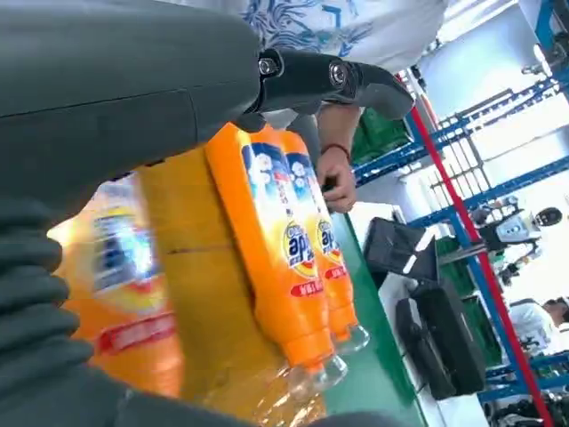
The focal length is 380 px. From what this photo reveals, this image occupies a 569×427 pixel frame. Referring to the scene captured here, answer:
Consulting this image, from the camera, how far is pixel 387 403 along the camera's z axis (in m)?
0.602

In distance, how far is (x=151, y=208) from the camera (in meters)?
0.359

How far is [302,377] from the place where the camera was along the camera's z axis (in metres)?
0.392

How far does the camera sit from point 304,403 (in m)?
0.418

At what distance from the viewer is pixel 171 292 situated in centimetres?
33.7

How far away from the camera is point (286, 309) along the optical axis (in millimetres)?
372

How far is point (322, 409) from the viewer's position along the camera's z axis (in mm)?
443
